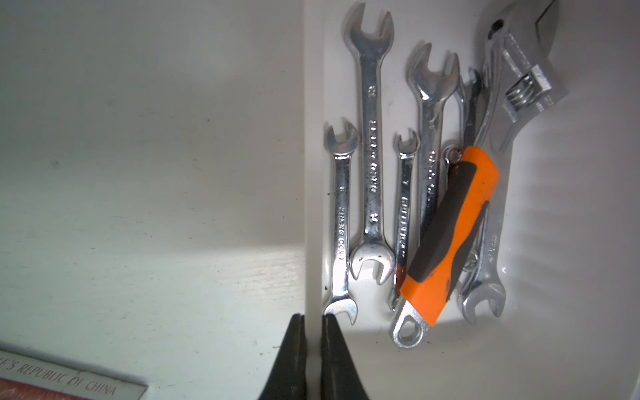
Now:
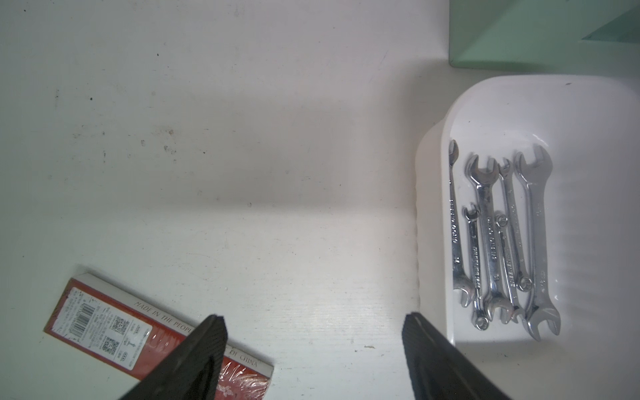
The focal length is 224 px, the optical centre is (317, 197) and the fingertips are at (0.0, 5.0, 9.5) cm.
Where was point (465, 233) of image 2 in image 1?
[392, 176]
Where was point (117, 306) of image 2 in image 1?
out of view
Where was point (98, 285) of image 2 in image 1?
out of view
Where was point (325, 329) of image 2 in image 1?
[215, 332]
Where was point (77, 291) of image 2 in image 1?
out of view
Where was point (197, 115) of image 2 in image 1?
out of view
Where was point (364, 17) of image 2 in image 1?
out of view
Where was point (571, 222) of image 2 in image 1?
[545, 162]
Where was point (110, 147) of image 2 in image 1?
out of view
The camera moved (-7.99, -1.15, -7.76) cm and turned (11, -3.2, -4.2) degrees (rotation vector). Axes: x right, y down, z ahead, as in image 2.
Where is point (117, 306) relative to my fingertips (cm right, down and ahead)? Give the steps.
Match in image 1: out of view, so can't triangulate
Estimated depth: about 19.1 cm
Right of the camera: about -17.1 cm
Down from the camera: about 8.7 cm
Offset = (right, down, depth) - fingertips = (-17.1, 8.7, 19.1) - (0.0, 5.0, 9.5) = (-17.1, 3.7, 9.6) cm
Between the fingers? no
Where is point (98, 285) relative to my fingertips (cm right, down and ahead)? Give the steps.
Match in image 1: out of view, so can't triangulate
Estimated depth: about 19.7 cm
Right of the camera: about -19.3 cm
Down from the camera: about 7.3 cm
Offset = (right, down, depth) - fingertips = (-19.3, 7.3, 19.7) - (0.0, 5.0, 9.5) = (-19.3, 2.3, 10.2) cm
Between the fingers? no
